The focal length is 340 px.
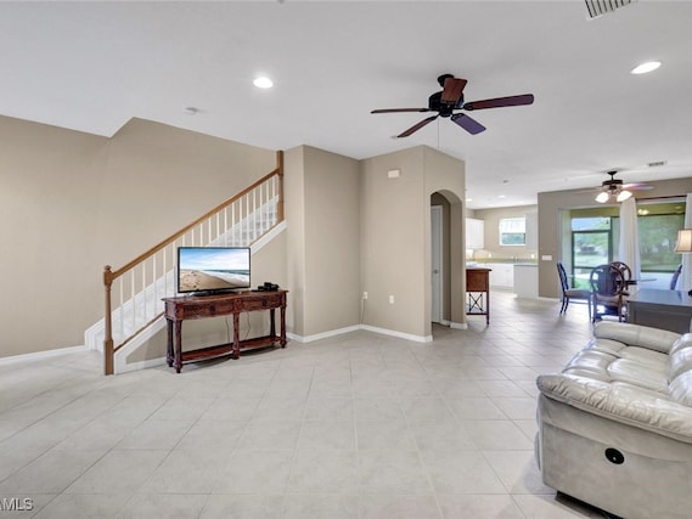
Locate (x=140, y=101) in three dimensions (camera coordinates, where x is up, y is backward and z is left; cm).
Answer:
(156, -329, 203)

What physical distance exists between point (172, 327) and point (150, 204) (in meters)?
2.30

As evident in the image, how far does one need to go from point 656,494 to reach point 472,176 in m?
6.19

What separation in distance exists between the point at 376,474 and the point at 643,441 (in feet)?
4.14

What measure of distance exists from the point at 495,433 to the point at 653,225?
865 centimetres

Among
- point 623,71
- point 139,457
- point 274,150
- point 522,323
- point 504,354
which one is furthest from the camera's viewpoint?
point 522,323

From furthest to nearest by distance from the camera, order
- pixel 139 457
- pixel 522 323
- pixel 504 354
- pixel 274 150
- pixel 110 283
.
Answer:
1. pixel 522 323
2. pixel 274 150
3. pixel 504 354
4. pixel 110 283
5. pixel 139 457

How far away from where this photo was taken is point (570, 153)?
17.4ft

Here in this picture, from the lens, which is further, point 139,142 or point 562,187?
point 562,187

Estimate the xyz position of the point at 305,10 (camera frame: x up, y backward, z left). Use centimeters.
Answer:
(152, -206, 25)

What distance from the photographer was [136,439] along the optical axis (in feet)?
7.43

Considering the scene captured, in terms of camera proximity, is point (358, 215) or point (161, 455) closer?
point (161, 455)

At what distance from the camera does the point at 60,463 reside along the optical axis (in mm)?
1989

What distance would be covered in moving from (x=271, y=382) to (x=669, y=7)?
4.01 metres

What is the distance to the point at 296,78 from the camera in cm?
287

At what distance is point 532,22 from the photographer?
7.27 feet

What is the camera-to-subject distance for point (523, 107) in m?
3.53

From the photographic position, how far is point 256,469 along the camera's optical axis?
1957mm

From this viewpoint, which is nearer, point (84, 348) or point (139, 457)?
point (139, 457)

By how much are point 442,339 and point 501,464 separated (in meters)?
2.89

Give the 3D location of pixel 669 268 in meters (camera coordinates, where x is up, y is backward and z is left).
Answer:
(-0.19, -7.89, -7.37)

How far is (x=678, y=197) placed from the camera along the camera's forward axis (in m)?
7.06

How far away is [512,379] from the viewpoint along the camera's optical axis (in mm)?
3368
